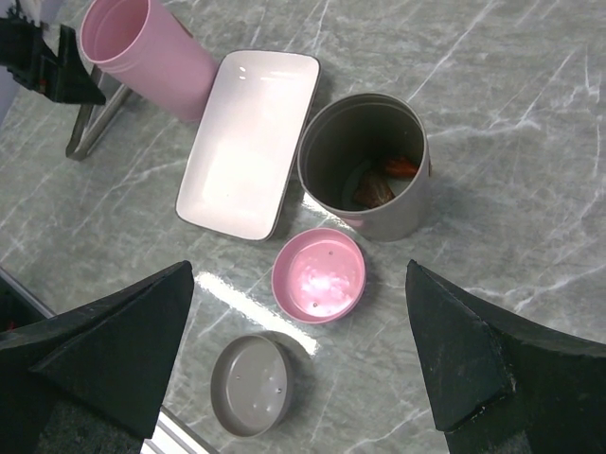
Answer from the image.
Query: What's the remaining forward stroke to the pink cup seen at (x=137, y=43)?
Result: 33.4 cm
Query: Along the gripper's pointing direction, how far is the fingertip plane from the white plate seen at (x=234, y=182)?
Result: 28.3 cm
Query: How far ahead along the tool axis is the pink lid seen at (x=318, y=276) from the TCP?
Result: 15.7 cm
Query: Does the pink cup seen at (x=137, y=43) lie on the left-hand or right-hand side of the gripper?
Result: left
Query: if the hand moves 2 cm straight ahead, does it still fall short of the grey lid seen at (x=251, y=382)
Result: yes
Query: gripper has to go left to reach the pink lid seen at (x=318, y=276)?
Result: no
